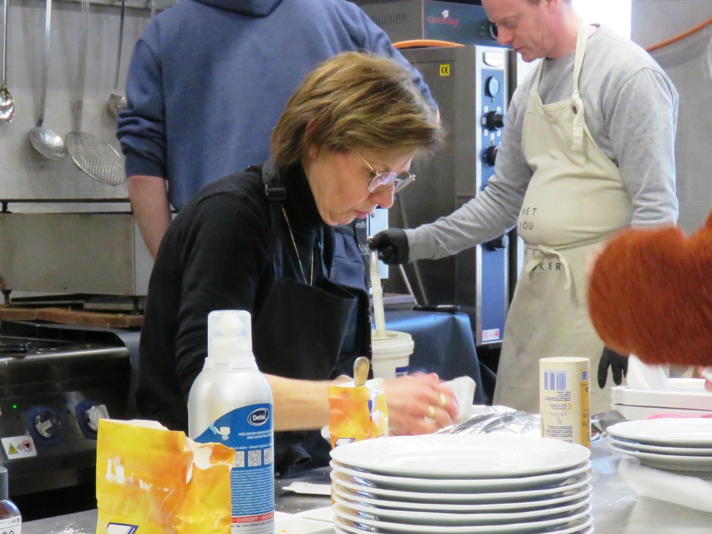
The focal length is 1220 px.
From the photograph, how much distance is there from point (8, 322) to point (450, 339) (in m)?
1.29

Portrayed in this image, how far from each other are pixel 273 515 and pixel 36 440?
5.75ft

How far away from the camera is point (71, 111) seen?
12.7ft

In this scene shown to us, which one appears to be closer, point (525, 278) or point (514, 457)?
point (514, 457)

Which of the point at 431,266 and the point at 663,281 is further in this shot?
the point at 431,266

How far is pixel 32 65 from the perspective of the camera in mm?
3769

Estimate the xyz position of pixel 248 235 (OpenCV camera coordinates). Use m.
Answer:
(-0.16, -0.05, 1.83)

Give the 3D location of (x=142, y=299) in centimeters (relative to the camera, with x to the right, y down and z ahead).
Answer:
(-53, 8, 300)

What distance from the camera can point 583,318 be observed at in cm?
317

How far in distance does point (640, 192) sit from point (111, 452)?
2319 millimetres

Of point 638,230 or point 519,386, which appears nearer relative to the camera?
point 638,230

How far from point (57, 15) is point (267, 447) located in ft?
10.2

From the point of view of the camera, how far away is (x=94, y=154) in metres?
3.84

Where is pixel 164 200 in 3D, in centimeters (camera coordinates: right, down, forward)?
(-46, -16, 292)

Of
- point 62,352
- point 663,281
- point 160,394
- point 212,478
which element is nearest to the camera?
point 212,478

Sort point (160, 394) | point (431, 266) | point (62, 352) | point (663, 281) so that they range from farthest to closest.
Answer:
point (431, 266) > point (62, 352) > point (160, 394) > point (663, 281)

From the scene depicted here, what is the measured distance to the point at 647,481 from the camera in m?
1.56

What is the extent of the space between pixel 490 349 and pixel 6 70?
1.80 meters

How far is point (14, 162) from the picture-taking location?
3.71 meters

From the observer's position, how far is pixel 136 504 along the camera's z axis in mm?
894

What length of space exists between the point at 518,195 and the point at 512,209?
0.04m

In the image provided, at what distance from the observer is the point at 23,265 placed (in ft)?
10.5

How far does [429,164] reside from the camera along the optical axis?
4004mm
